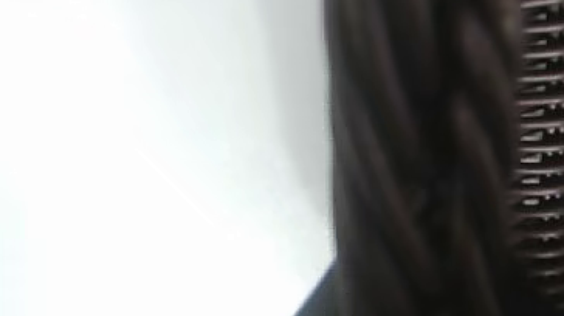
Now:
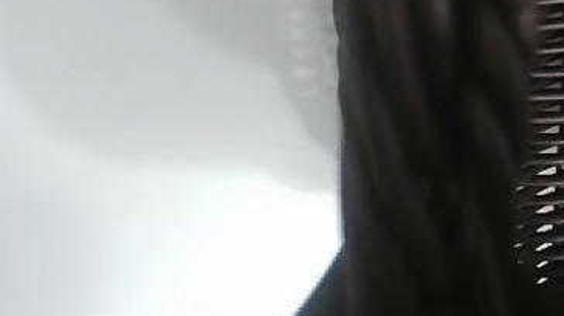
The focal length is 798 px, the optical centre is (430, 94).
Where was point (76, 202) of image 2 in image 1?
[109, 224]
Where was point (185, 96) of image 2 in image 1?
[268, 125]
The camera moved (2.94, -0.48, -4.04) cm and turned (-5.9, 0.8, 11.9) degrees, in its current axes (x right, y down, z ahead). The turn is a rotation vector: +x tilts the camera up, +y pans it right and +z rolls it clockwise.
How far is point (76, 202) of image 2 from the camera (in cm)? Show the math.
Same point in image 1: (109, 224)
Lens distortion: small
With the camera's turn undone = (109, 224) rotated by (5.9, -0.8, -11.9) degrees = (126, 205)
Disparity in x = 126 − 76 = 50 px
Pixels from centre = 126 − 430 = -304 px
Depth = (focal length × move right − pixels from centre × move ahead) / disparity = (798 × 2.94 − (-304) × (-4.04)) / 50 = (2346.12 − 1228.16) / 50 = 1117.96 / 50 = 22.4 cm
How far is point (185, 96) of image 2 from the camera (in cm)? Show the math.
Same point in image 1: (268, 125)
Lens distortion: small
With the camera's turn undone = (268, 125) rotated by (5.9, -0.8, -11.9) degrees = (258, 77)
Disparity in x = 258 − 185 = 73 px
Pixels from centre = 258 − 430 = -172 px
Depth = (focal length × move right − pixels from centre × move ahead) / disparity = (798 × 2.94 − (-172) × (-4.04)) / 73 = (2346.12 − 694.88) / 73 = 1651.24 / 73 = 22.6 cm
